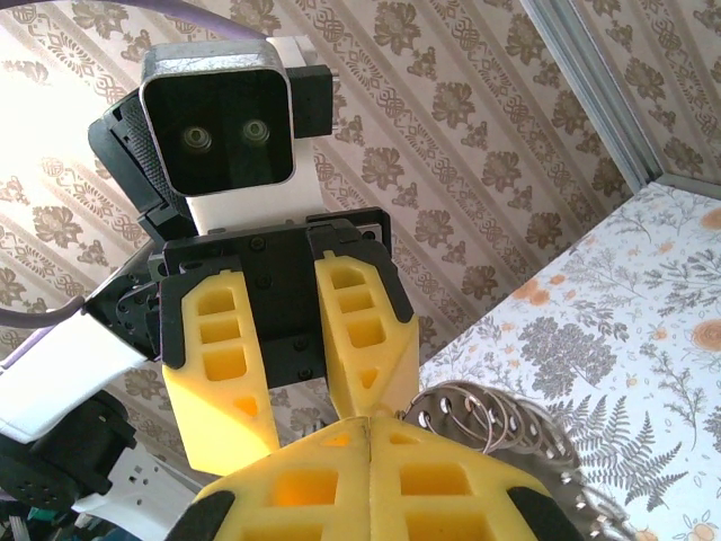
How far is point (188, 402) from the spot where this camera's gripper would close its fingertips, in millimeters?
50

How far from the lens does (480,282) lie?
31.05 inches

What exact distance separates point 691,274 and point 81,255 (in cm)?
85.1

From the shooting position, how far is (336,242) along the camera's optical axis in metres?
0.157

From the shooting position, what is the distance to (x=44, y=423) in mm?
346

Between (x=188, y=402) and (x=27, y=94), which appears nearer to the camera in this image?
(x=188, y=402)

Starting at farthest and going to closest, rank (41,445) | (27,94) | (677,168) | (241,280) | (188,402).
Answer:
1. (677,168)
2. (27,94)
3. (41,445)
4. (241,280)
5. (188,402)

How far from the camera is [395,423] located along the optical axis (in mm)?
85

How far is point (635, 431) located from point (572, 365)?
11.5cm

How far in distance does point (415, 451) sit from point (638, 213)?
0.719 metres

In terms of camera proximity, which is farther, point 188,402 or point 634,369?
point 634,369

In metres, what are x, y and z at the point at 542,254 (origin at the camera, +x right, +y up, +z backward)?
(0.318, 0.028, -0.782)

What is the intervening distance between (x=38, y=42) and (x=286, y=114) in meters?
0.634

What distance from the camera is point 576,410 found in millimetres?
505

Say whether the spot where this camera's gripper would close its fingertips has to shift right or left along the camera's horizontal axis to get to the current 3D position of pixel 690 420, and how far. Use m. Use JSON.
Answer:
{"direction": "right", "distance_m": 0.311}

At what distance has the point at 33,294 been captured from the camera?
69.6 cm

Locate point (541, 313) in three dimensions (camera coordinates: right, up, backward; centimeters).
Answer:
(26.3, -6.5, -65.1)

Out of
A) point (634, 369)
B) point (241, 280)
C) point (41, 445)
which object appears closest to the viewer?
point (241, 280)

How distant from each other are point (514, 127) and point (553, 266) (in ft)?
0.750

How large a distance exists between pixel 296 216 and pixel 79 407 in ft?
1.204

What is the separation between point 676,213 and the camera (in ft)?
1.985

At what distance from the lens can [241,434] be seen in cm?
10.7

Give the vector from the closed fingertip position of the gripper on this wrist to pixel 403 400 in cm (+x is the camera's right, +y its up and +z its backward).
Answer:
(1.0, -0.1, -3.0)

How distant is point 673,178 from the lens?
2.197ft

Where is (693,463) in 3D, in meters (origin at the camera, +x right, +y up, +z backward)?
(0.297, -0.174, -0.392)

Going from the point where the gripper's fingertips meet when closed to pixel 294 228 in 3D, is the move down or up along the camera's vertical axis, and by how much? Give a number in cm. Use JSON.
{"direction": "up", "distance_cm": 5.1}
